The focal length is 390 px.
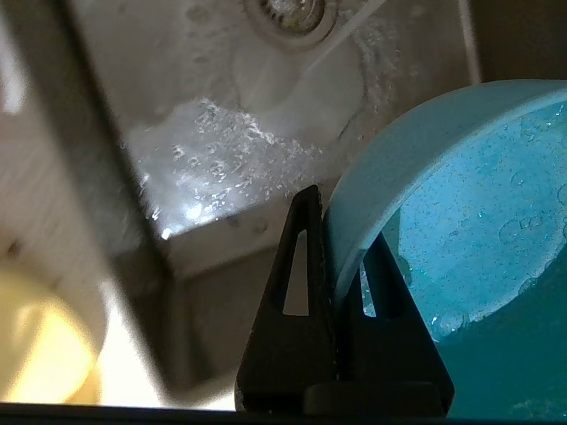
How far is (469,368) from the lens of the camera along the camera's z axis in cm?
15.2

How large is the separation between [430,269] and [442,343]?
0.104ft

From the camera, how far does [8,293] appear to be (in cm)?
20.1

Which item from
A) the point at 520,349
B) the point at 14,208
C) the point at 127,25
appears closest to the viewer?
the point at 520,349

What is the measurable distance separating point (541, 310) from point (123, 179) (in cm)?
37.6

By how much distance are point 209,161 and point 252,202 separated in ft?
0.231

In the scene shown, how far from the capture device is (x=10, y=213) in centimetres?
20.1

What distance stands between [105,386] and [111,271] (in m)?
0.072

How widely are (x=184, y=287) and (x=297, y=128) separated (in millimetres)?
232

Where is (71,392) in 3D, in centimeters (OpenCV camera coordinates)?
(-11.5, 9.9, 21.0)

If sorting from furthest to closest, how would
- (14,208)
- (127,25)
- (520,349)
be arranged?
1. (127,25)
2. (14,208)
3. (520,349)

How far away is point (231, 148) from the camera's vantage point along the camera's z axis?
458 mm

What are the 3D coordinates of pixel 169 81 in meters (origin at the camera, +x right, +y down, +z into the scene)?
(-0.124, -0.142, 0.425)

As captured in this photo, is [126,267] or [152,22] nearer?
[126,267]

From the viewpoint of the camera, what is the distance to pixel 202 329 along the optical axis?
0.315 meters

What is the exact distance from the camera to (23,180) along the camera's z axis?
0.201 meters

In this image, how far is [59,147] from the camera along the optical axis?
20.7 centimetres

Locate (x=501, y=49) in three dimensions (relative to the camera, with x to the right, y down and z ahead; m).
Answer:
(0.272, -0.203, 0.481)

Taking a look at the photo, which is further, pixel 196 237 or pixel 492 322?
pixel 196 237

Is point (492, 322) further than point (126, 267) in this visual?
No

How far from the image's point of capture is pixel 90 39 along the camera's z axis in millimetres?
396

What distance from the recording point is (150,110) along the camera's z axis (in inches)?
16.62

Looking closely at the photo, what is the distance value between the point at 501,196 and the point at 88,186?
21.2cm
